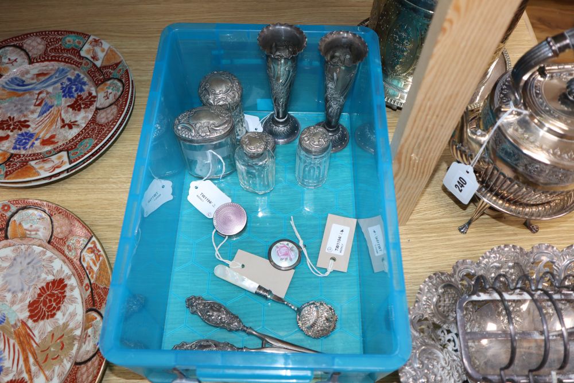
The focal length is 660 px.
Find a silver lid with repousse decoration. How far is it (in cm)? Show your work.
Position in the image: (204, 124)
Edges: (173, 128), (232, 120)
Size in pixels = √((232 − 173)² + (128 − 120)²) = 60 px
Actual size ≈ 6.5 cm
Depth = focal length × actual size / size in pixels = 660 × 6.5 / 60 = 71.5 cm
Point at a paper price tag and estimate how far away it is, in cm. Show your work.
Position in the image: (263, 273)
Edges: (235, 256), (288, 286)
Size in pixels = √((288 − 235)² + (286 − 256)²) = 61 px
Actual size ≈ 6.7 cm
Depth = focal length × actual size / size in pixels = 660 × 6.7 / 61 = 72.5 cm
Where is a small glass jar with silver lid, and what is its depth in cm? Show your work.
Position in the image: (206, 140)
Edges: (198, 107), (216, 177)
Size in pixels = √((216 − 198)² + (177 − 107)²) = 72 px
Actual size ≈ 8.0 cm
Depth = focal length × actual size / size in pixels = 660 × 8.0 / 72 = 73.3 cm
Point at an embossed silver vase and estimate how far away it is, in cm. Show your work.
Position in the image: (339, 80)
Edges: (333, 152), (344, 30)
Size in pixels = √((344 − 333)² + (152 − 30)²) = 122 px
Actual size ≈ 13.6 cm
Depth = focal length × actual size / size in pixels = 660 × 13.6 / 122 = 73.6 cm
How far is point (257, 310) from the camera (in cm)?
70.6
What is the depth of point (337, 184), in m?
0.792
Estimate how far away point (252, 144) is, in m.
0.715
